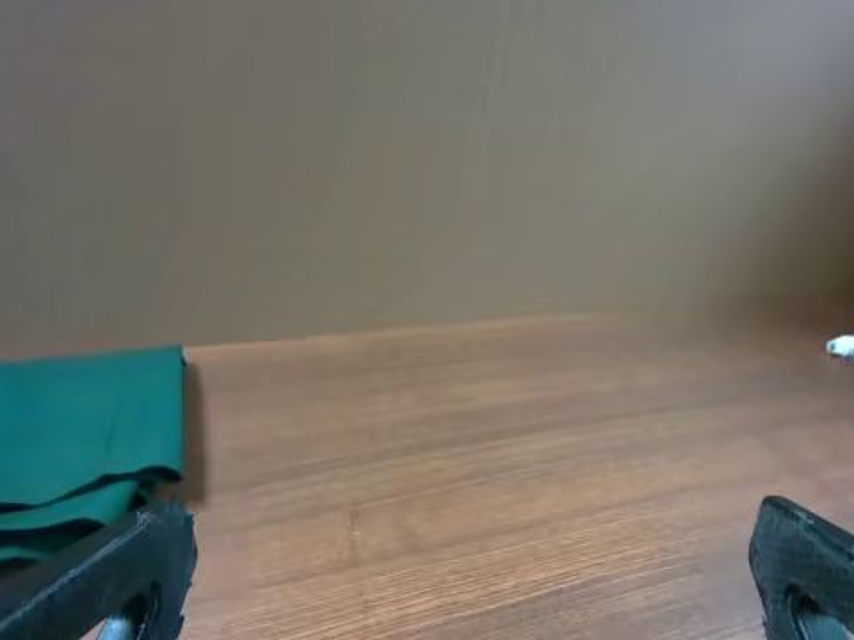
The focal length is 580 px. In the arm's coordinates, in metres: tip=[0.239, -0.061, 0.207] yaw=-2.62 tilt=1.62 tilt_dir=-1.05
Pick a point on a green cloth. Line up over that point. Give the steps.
Green cloth: at (47, 436)
Spot straight below the gripper: below the picture
Gap right in the picture: about -0.292 m
Gap up in the picture: about 0.265 m
Picture right, in the arm's axes = (cos(yaw), sin(yaw)) = (cos(-2.62), sin(-2.62)) = (-0.867, -0.498)
Picture up, in the arm's axes = (-sin(yaw), cos(yaw)) = (0.498, -0.867)
Move = gap right * picture right + gap up * picture up = -0.292 * (-0.867, -0.498) + 0.265 * (0.498, -0.867) = (0.385, -0.084) m
Target = tip + move = (0.239, -0.061) + (0.385, -0.084) = (0.624, -0.145) m
Distance to move = sqrt(0.385^2 + (-0.084)^2) = 0.394 m
Lined up to begin with (within 0.02 m)? 0.394 >= 0.02, so no
